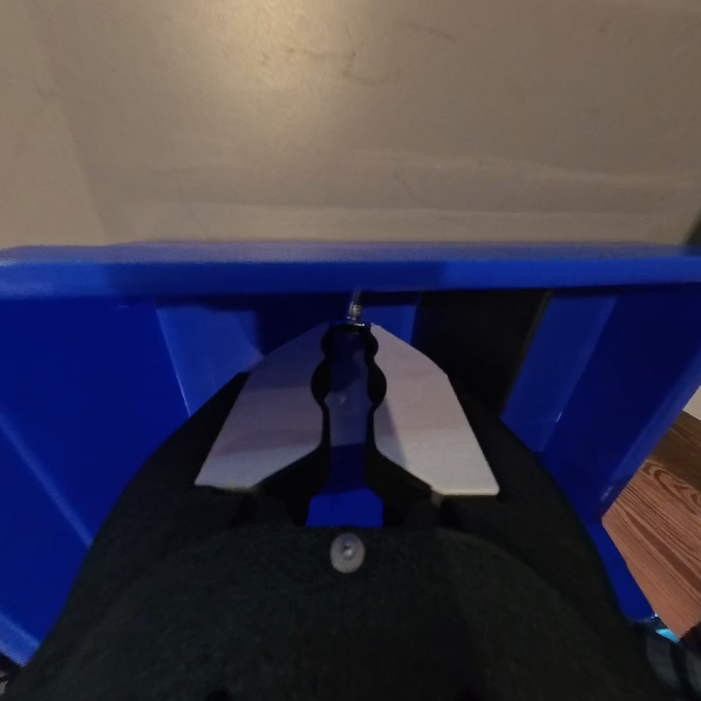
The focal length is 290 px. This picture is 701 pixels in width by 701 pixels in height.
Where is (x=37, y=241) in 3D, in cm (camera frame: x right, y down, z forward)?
(-12.8, -4.5, 12.0)

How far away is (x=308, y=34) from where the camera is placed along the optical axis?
0.105 m

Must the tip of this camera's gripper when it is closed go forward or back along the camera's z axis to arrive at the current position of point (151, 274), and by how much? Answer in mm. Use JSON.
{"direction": "back", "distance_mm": 103}

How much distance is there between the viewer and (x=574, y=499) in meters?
0.222

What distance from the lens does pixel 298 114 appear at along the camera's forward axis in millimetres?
116

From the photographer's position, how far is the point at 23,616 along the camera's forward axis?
7.8cm

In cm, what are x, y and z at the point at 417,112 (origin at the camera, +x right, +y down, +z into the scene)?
(2.8, -9.9, 12.2)

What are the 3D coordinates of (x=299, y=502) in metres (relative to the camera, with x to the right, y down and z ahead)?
(-0.013, 0.038, 0.074)

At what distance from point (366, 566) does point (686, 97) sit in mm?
234

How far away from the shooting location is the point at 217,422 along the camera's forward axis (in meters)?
0.077

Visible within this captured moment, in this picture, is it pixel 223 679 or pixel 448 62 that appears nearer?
pixel 223 679

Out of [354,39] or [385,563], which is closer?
[385,563]

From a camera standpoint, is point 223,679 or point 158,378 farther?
point 158,378

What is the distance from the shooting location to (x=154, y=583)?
45 mm

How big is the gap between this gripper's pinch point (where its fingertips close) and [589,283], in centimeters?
10.0

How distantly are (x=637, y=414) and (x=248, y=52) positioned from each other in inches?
10.43

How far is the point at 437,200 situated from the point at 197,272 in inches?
5.19

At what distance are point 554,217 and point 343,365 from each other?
138 millimetres

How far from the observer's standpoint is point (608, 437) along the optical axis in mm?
195

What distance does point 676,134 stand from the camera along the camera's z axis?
144mm

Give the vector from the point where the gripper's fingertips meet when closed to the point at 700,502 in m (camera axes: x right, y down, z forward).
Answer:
(0.392, 0.180, 0.186)

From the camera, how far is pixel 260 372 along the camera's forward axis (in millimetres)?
95

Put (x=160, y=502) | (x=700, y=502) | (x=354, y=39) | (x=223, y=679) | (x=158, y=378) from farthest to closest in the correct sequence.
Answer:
(x=700, y=502), (x=158, y=378), (x=354, y=39), (x=160, y=502), (x=223, y=679)

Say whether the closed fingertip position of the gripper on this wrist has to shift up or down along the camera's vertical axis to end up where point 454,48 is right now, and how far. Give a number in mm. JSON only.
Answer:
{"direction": "up", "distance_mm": 107}

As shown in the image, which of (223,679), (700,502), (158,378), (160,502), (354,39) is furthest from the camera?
(700,502)

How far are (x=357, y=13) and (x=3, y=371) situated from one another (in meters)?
0.157

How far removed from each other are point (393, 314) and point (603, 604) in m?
0.129
